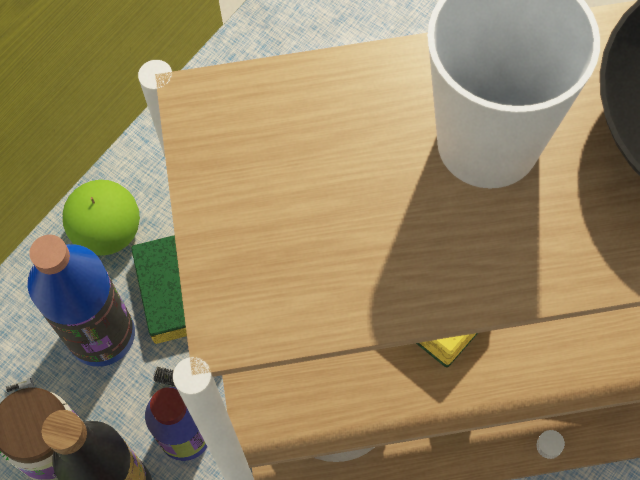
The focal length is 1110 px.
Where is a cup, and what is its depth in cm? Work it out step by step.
Position in the image: (505, 72)
Endpoints: (433, 94), (578, 94)
Size in pixels = 578 - 433 = 145 px
Real size ≈ 7.3 cm
Distance = focal length * real size / size in pixels = 1110 * 7.3 / 145 = 55.9 cm
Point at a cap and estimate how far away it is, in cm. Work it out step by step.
Position in the image: (550, 444)
Endpoints: (540, 454), (560, 434)
Size in pixels = sqrt((560 - 540)^2 + (454 - 434)^2) = 28 px
Real size ≈ 2.6 cm
Distance = focal length * real size / size in pixels = 1110 * 2.6 / 28 = 103.1 cm
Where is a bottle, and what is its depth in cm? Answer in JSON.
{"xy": [89, 450], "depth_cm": 85.4}
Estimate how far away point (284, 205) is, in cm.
61.9
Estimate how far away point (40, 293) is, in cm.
93.7
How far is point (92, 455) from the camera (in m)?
0.864
